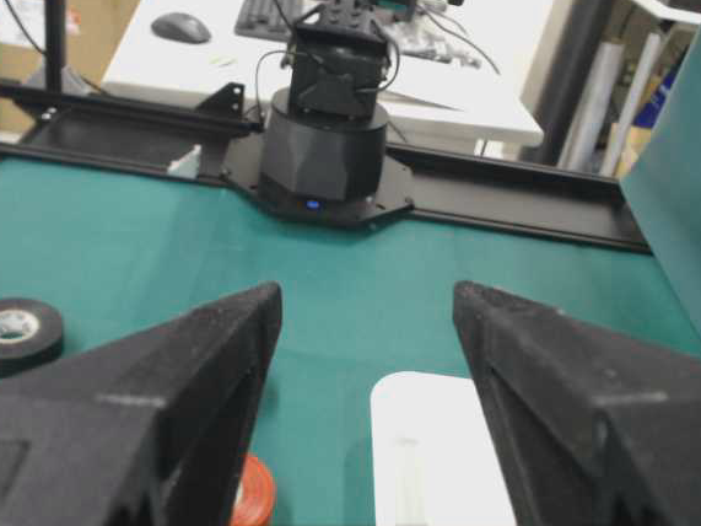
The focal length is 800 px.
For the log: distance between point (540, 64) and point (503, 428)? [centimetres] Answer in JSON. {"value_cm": 287.7}
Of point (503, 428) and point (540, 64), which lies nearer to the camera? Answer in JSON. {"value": "point (503, 428)"}
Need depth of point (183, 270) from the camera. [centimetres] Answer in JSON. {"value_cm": 68.9}
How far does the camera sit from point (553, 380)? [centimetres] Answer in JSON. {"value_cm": 8.3}
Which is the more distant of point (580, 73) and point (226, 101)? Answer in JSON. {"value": "point (580, 73)"}
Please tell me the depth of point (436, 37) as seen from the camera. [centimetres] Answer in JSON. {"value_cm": 182.5}
